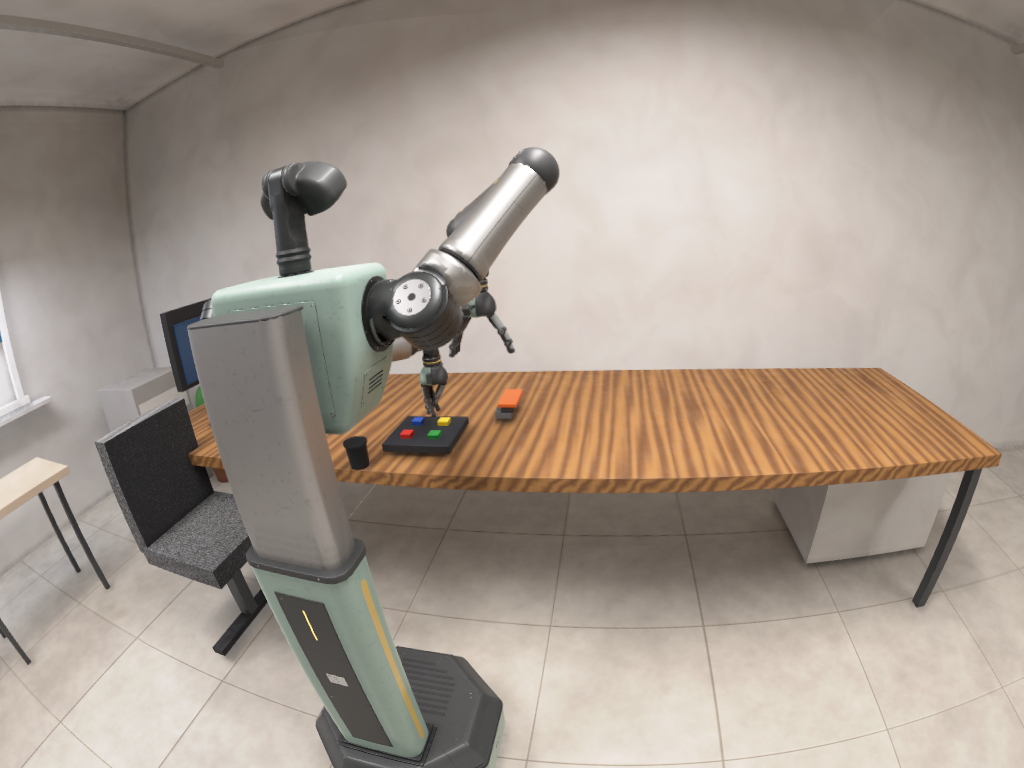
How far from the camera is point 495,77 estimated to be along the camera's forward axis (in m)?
2.142

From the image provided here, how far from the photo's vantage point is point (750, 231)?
86.04 inches

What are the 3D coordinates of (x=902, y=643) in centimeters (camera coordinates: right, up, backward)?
(151.3, -100.5, -118.5)

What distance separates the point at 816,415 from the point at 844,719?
1.120m

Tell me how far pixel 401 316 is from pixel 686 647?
1.549 metres

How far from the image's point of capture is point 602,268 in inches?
94.61

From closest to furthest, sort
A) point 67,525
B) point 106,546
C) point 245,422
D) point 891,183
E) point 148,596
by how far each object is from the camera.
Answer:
point 245,422 < point 148,596 < point 891,183 < point 106,546 < point 67,525

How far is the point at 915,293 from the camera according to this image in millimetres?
2064

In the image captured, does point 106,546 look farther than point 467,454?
Yes

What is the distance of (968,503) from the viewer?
1.133 metres

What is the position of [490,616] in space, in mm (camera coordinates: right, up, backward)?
(-87, -937, -1746)

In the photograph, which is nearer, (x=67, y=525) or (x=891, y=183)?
(x=891, y=183)

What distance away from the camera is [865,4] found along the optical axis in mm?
1536

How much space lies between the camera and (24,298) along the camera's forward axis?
1.921m

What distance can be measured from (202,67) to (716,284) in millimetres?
3711

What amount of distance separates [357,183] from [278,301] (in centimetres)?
210.4

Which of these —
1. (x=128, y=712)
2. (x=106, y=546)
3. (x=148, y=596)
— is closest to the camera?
(x=128, y=712)

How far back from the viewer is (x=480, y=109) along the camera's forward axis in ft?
7.272

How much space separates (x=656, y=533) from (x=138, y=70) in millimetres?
4337

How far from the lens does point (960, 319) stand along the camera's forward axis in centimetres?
202.7

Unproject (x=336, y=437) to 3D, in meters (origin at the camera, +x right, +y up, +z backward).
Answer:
(-0.665, -0.203, -1.700)

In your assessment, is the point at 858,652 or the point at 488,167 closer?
the point at 858,652

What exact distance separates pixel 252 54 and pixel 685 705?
4.086 m
